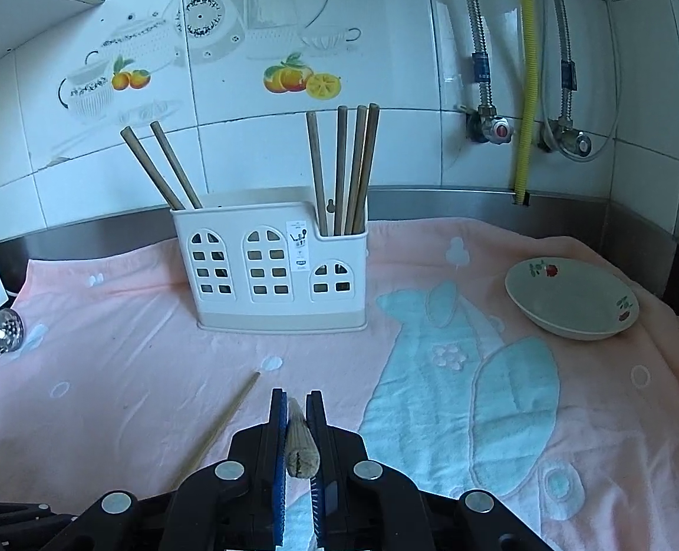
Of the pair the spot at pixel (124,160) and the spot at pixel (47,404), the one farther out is the spot at pixel (124,160).
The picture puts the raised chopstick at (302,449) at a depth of 82 mm.
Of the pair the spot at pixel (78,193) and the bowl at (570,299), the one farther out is the spot at pixel (78,193).
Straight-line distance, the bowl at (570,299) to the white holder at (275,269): 370 mm.
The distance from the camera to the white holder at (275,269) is 351 mm.
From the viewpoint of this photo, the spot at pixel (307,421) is 101 mm away.
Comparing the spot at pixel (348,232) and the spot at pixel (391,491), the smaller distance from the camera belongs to the spot at pixel (391,491).
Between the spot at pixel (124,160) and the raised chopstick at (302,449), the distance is 534 mm.
